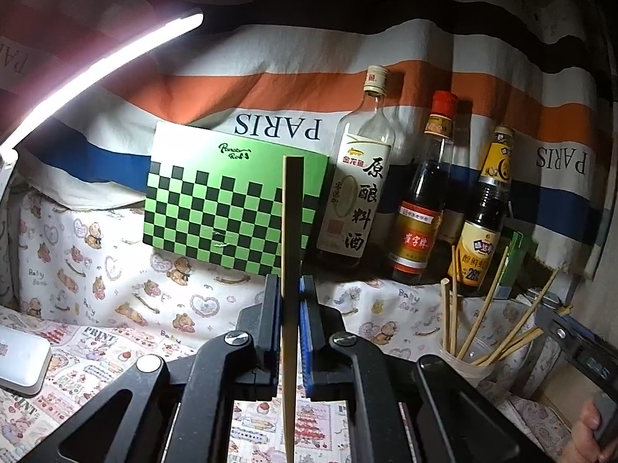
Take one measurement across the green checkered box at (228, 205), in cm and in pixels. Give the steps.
Actual size ≈ 13.3 cm
Edge pixels: (216, 265), (243, 136)
Size in the image = √((243 - 216)² + (265 - 136)²) = 132 px
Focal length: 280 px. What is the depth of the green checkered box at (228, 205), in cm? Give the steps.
Depth = focal length · actual size / size in the image = 280 · 13.3 / 132 = 28.2 cm
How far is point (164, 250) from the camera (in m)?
0.30
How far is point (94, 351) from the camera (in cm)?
26.4
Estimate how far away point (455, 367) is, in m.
0.24
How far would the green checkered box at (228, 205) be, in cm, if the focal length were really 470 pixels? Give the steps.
Depth = focal length · actual size / size in the image = 470 · 13.3 / 132 = 47.4 cm
